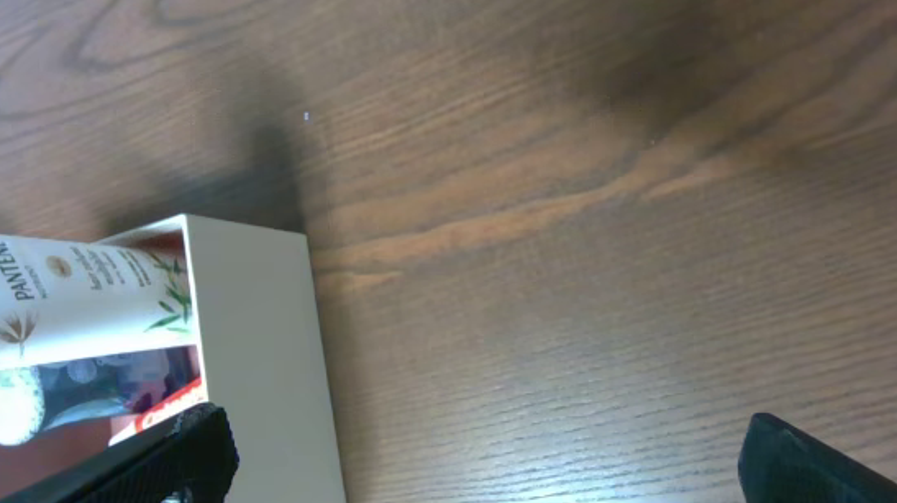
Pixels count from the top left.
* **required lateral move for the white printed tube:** Left
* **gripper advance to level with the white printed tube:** 116 mm
